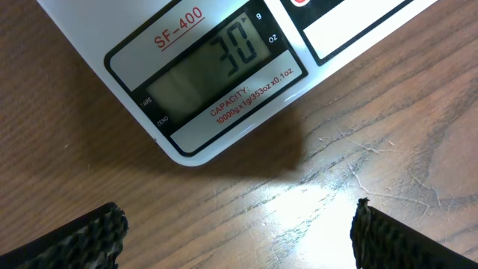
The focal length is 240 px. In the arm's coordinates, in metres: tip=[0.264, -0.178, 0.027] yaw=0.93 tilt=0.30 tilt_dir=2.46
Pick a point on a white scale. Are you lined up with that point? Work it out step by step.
White scale: pixel (205, 63)
Where the gripper would land: (238, 185)
Error right in the image ≈ -0.014 m
Error up in the image ≈ 0.062 m
Image right, in the arm's axes = (cos(yaw), sin(yaw)) = (cos(0.93), sin(0.93)) = (0.598, 0.802)
Image up, in the arm's axes = (-sin(yaw), cos(yaw)) = (-0.802, 0.598)
Move = error right · image right + error up · image up = -0.014 · (0.598, 0.802) + 0.062 · (-0.802, 0.598) = (-0.058, 0.026) m
Goal = tip + move = (0.264, -0.178) + (-0.058, 0.026) = (0.206, -0.152) m
Distance to move = √((-0.058)² + 0.026²) = 0.064 m
Lined up (within 0.02 m)? 0.064 ≥ 0.02, so no
